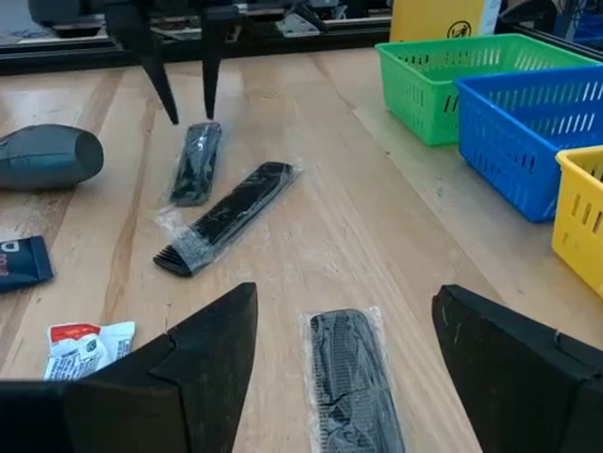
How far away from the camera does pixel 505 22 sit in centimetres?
59.2

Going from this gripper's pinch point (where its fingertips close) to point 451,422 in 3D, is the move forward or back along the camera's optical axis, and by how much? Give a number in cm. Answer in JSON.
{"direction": "forward", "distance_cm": 4.6}

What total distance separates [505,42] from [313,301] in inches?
13.74

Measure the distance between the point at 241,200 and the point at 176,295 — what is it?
84mm

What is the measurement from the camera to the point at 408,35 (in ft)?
1.397

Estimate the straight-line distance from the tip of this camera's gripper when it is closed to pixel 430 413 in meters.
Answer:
0.082

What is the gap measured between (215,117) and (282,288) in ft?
0.770

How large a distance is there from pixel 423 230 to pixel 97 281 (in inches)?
7.36

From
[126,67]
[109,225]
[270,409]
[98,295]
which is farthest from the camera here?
[126,67]

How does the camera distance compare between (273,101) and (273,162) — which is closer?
(273,162)

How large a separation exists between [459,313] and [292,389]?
97mm

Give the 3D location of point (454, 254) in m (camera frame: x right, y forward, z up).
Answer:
(0.086, 0.230, -0.016)

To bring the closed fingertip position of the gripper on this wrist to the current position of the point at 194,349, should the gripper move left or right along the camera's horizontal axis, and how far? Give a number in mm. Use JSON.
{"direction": "left", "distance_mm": 30}

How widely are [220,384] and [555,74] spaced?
0.341 meters

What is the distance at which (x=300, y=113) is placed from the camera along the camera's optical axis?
395mm

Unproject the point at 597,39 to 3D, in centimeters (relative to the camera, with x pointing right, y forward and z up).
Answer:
(195.7, 267.7, 123.4)

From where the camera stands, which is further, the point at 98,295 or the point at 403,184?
the point at 403,184

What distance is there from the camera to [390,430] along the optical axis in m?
0.151

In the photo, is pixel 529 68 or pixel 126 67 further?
pixel 126 67

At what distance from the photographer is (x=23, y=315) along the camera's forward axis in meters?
0.200

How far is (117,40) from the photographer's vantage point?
279 mm

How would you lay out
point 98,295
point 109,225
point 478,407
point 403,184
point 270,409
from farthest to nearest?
point 403,184, point 109,225, point 98,295, point 270,409, point 478,407

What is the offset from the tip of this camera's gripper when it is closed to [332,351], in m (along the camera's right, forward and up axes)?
(0.002, 0.070, -0.035)

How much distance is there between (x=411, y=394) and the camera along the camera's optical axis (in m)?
0.164

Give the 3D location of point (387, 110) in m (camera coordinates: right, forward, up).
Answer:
(0.084, 0.398, 0.113)

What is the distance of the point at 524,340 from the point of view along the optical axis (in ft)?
0.235

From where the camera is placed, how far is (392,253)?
0.761 ft
